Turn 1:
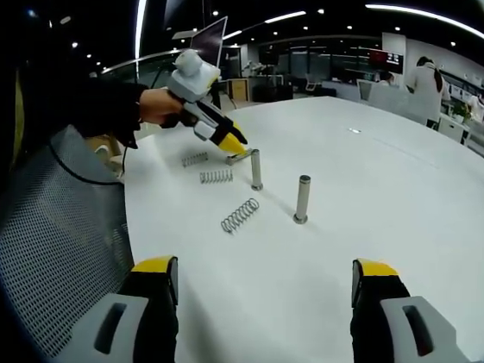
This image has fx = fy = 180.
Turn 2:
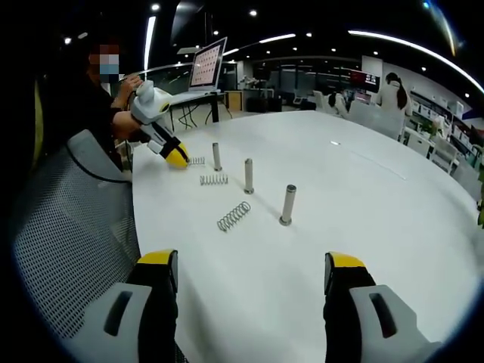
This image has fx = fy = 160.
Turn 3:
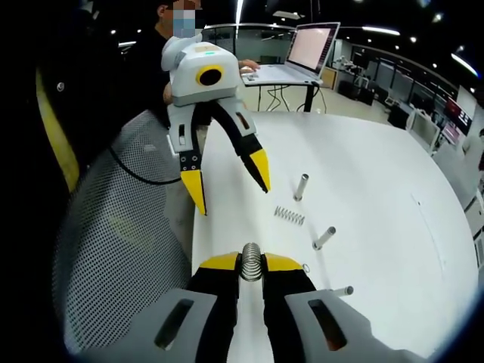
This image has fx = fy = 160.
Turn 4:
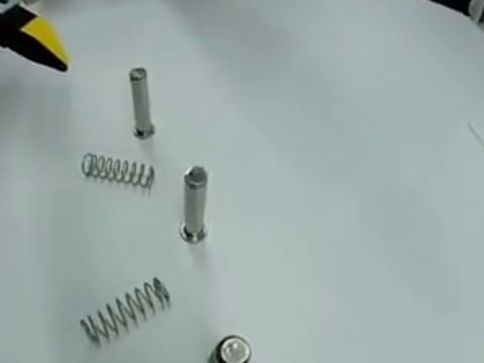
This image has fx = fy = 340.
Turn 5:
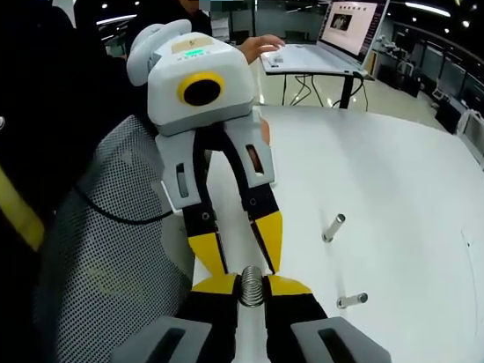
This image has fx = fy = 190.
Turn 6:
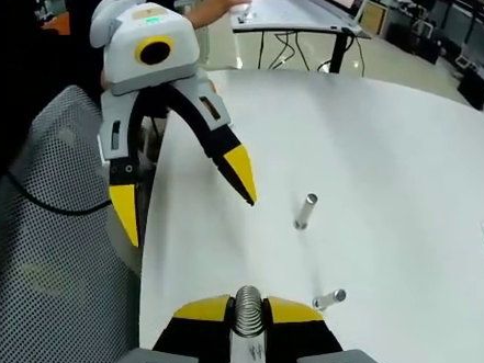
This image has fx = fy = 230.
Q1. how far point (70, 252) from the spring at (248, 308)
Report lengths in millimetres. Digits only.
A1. 188

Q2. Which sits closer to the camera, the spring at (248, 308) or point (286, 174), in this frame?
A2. spring at (248, 308)

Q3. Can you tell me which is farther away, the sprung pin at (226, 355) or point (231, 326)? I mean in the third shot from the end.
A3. point (231, 326)

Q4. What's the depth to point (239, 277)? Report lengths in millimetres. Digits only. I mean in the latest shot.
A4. 233

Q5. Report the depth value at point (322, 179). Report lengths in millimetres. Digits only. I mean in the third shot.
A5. 322

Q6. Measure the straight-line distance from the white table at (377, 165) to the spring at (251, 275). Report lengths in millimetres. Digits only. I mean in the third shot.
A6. 476

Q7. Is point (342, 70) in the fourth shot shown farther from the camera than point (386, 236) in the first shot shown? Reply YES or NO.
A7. YES

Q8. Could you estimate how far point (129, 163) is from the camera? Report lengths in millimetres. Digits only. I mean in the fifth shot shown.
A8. 206

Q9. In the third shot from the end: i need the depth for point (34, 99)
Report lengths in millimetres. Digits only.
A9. 282

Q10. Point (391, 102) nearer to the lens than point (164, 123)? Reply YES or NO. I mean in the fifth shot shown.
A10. NO

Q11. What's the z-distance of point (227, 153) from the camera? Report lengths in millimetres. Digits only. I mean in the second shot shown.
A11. 398

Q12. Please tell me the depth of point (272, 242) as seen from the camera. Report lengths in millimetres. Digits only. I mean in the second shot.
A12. 187

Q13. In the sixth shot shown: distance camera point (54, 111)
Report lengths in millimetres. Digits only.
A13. 182

